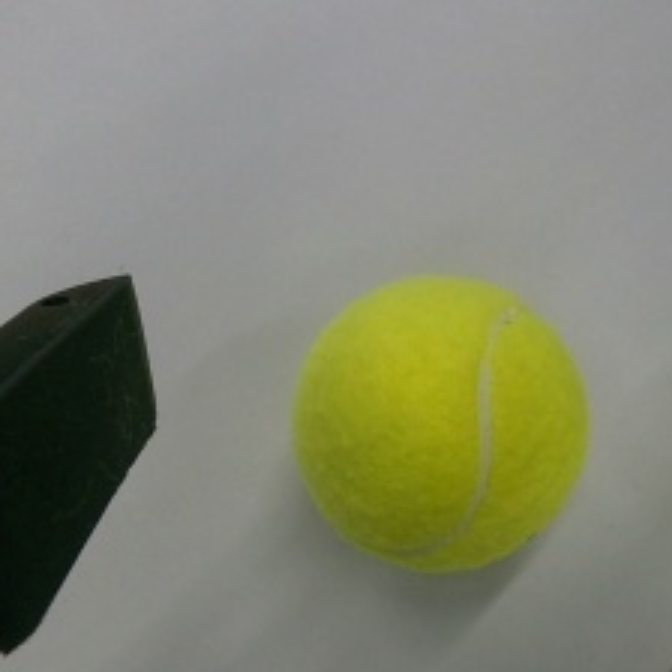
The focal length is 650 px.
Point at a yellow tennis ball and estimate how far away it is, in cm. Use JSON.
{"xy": [442, 421], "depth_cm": 11.9}
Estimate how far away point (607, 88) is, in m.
0.23
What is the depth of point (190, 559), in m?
0.17
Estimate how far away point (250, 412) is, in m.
0.18
